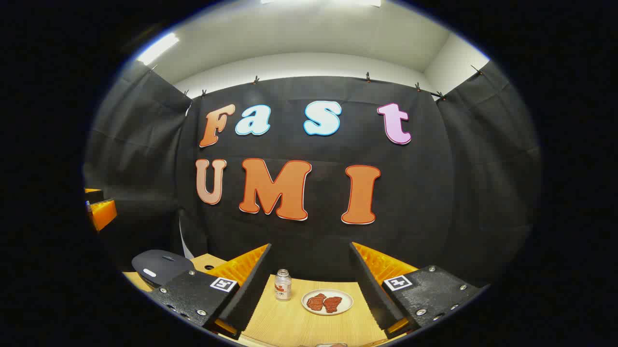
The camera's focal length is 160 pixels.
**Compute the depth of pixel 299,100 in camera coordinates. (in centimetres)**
~75.3 cm

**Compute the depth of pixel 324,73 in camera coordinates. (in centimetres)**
~79.6 cm

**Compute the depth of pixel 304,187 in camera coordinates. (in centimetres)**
~69.6 cm

